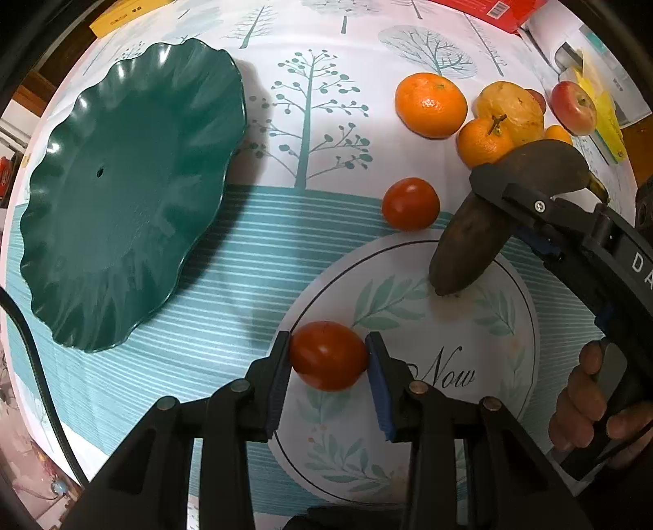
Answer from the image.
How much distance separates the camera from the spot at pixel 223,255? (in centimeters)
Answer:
It's roughly 13 cm from the lens.
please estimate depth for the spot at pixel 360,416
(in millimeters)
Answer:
It's about 128 mm away.
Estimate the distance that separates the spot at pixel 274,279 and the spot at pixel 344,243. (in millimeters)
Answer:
Estimated: 41 mm.
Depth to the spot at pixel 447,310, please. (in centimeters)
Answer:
Roughly 13 cm from the viewpoint.
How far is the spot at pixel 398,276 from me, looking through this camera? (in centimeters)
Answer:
Around 13 cm.
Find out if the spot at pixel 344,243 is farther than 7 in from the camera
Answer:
nope
